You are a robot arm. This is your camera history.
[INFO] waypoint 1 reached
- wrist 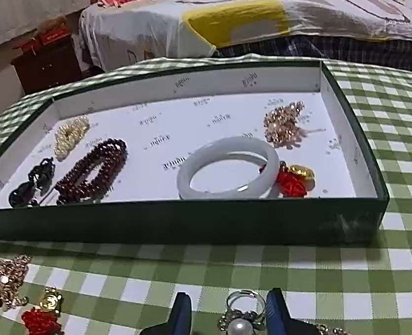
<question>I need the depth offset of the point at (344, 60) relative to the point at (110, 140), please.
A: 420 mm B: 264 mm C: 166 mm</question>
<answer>A: 420 mm</answer>
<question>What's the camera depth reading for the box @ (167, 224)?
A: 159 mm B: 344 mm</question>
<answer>A: 159 mm</answer>
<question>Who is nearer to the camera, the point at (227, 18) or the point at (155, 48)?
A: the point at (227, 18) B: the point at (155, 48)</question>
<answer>A: the point at (227, 18)</answer>
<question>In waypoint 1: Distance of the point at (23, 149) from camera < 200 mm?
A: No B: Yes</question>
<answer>A: No</answer>
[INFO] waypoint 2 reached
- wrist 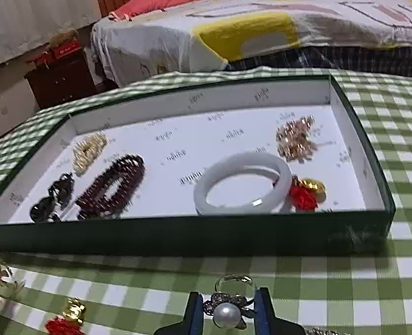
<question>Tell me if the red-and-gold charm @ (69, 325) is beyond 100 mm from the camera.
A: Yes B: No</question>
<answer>A: Yes</answer>
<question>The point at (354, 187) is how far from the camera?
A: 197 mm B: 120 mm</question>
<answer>A: 197 mm</answer>
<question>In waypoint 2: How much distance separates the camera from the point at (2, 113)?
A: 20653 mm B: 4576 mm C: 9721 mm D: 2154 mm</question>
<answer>D: 2154 mm</answer>
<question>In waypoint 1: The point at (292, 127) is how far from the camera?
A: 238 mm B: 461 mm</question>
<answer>A: 238 mm</answer>
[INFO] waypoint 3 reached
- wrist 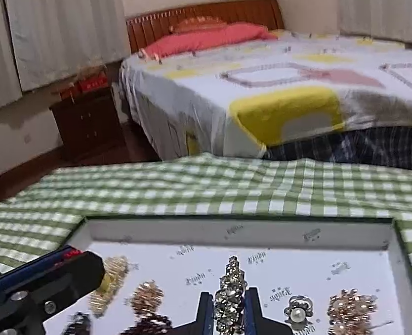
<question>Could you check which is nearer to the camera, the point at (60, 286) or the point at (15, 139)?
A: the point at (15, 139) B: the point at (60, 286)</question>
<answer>B: the point at (60, 286)</answer>
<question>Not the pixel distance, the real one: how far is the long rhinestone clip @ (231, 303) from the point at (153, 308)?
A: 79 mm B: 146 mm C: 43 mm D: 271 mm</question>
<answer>B: 146 mm</answer>
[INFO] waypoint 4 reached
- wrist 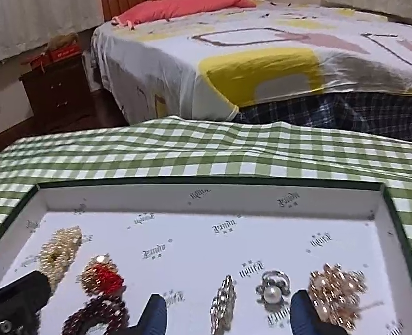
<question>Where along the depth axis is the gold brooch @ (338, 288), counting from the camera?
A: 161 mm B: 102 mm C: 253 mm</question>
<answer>A: 161 mm</answer>
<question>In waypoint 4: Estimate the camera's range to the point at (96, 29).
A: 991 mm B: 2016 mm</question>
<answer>B: 2016 mm</answer>
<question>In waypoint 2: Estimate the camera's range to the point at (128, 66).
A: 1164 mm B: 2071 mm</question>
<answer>A: 1164 mm</answer>
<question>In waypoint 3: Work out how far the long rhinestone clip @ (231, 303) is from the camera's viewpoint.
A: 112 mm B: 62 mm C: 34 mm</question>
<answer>A: 112 mm</answer>
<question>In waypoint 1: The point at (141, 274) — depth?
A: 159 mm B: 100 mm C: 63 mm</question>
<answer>A: 159 mm</answer>
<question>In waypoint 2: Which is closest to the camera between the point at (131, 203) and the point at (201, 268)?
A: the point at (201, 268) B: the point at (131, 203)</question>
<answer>A: the point at (201, 268)</answer>
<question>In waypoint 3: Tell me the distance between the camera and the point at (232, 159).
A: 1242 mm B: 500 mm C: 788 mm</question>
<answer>B: 500 mm</answer>
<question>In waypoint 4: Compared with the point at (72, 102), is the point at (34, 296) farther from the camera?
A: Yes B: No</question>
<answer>B: No</answer>
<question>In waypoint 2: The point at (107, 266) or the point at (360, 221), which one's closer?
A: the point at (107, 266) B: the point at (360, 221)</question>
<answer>B: the point at (360, 221)</answer>
